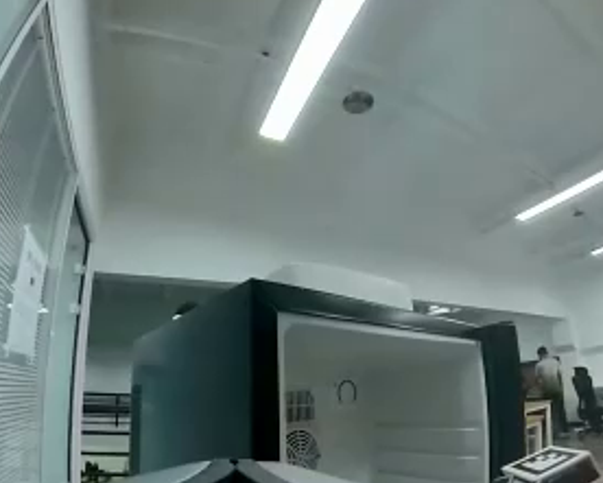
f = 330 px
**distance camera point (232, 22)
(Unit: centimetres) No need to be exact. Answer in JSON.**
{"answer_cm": 226}

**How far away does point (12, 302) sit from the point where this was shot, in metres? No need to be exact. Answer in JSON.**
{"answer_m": 0.87}

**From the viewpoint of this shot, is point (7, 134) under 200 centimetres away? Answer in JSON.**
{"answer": true}

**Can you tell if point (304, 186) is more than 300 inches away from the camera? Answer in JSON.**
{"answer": false}

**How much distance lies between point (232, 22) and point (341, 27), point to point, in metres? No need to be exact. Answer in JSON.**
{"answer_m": 0.98}

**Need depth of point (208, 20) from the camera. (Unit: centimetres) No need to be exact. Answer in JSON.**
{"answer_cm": 220}

